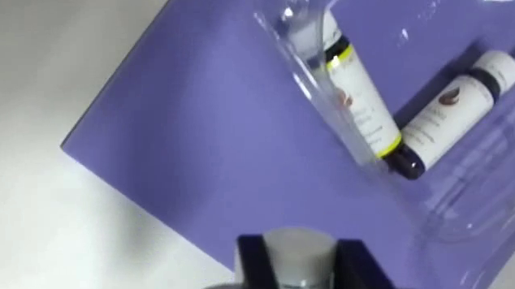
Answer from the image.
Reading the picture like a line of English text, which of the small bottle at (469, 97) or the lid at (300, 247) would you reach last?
the small bottle

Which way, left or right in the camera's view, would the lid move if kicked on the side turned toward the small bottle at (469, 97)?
left

